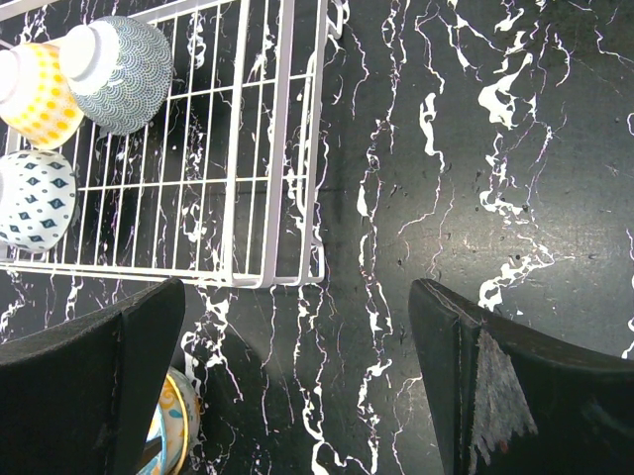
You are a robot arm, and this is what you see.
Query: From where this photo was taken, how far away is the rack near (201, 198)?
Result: ~404 mm
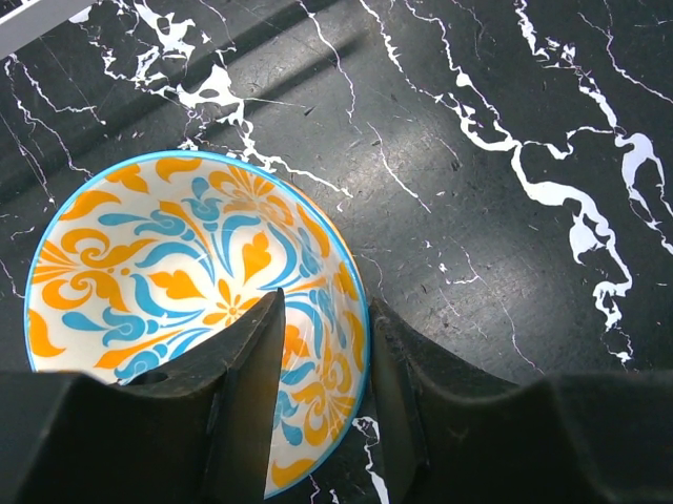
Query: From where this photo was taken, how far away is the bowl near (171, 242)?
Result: ~178 mm
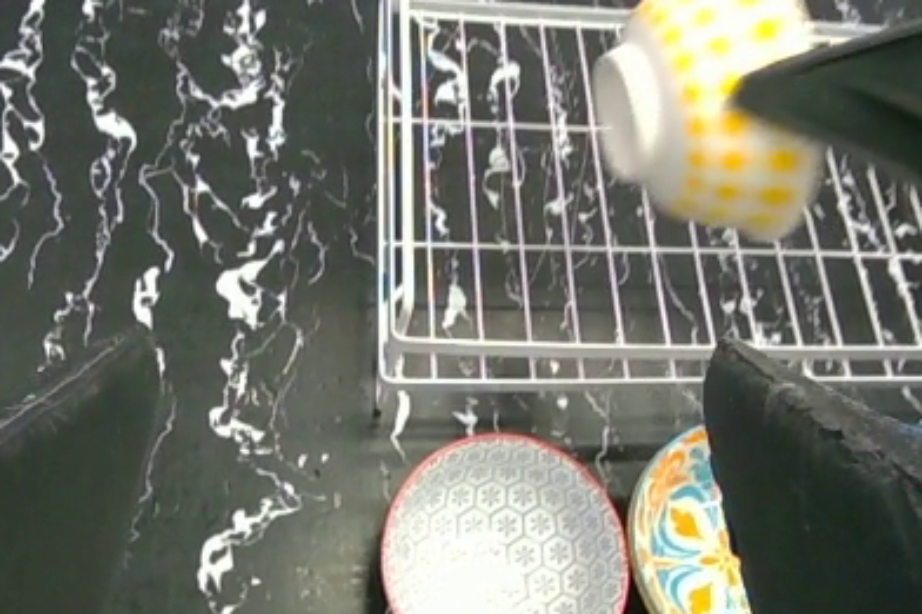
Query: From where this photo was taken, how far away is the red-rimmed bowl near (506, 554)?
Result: ~456 mm
